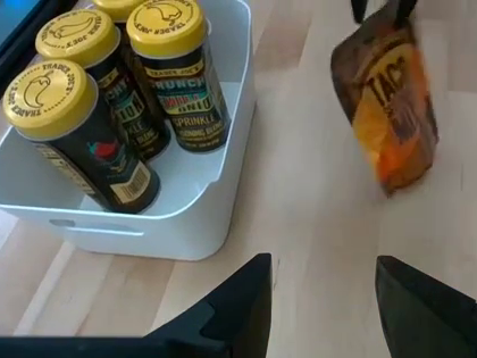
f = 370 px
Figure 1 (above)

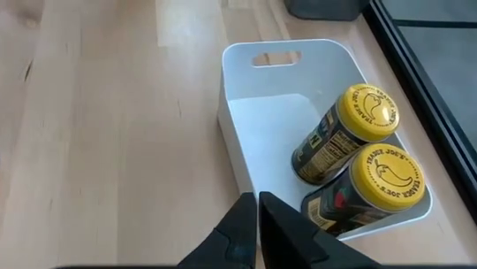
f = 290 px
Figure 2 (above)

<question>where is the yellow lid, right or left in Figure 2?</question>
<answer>right</answer>
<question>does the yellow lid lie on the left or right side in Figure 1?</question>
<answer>left</answer>
